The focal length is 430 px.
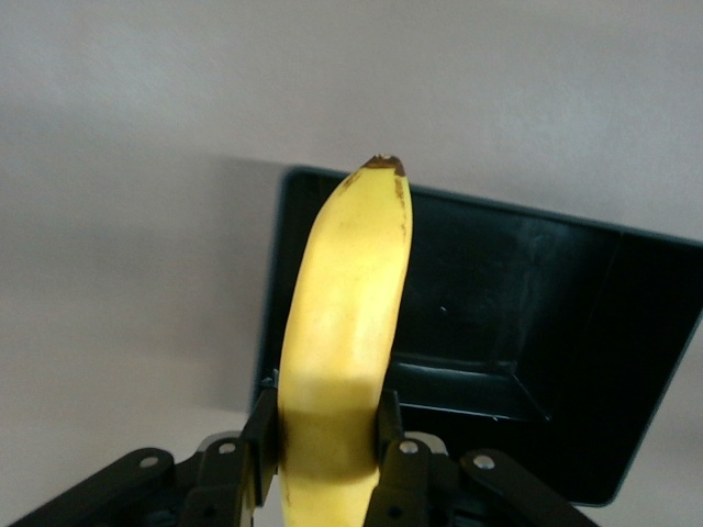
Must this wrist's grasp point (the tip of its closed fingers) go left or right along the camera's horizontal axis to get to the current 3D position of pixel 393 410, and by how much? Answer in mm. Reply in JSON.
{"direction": "right", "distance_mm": 23}

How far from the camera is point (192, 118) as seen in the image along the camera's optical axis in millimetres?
345

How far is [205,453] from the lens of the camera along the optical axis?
11.5 cm

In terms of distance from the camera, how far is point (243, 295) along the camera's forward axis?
395 millimetres

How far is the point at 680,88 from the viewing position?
358 mm

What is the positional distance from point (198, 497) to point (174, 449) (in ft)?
1.361

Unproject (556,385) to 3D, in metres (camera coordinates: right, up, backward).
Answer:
(0.211, -0.123, -0.443)

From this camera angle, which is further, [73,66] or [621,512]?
[621,512]

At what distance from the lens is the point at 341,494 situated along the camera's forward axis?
0.133 m

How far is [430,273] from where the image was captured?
395 mm

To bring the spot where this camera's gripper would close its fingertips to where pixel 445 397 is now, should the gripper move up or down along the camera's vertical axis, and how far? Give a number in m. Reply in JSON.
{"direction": "down", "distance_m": 0.072}

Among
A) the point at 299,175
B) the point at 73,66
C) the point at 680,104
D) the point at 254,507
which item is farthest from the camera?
the point at 680,104

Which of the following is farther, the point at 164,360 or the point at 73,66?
the point at 164,360

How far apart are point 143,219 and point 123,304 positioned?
8.6 centimetres

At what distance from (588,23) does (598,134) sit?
0.088 metres

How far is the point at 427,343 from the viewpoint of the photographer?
0.418 metres

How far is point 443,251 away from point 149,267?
26.6 centimetres

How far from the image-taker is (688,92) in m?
0.359

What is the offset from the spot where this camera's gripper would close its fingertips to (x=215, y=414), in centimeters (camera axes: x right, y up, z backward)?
(-13.2, -8.8, -27.0)

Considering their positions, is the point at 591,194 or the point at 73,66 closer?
the point at 73,66

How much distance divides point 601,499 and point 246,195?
40.5cm

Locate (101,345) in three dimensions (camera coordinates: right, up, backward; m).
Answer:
(-0.242, -0.074, -0.404)

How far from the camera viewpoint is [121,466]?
10.7 centimetres

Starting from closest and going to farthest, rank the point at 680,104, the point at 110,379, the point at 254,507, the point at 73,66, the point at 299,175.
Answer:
1. the point at 254,507
2. the point at 299,175
3. the point at 73,66
4. the point at 680,104
5. the point at 110,379

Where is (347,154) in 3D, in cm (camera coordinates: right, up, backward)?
(-0.6, 9.6, -36.0)

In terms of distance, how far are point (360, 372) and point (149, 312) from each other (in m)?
0.330

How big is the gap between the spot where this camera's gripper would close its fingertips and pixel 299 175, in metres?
0.164
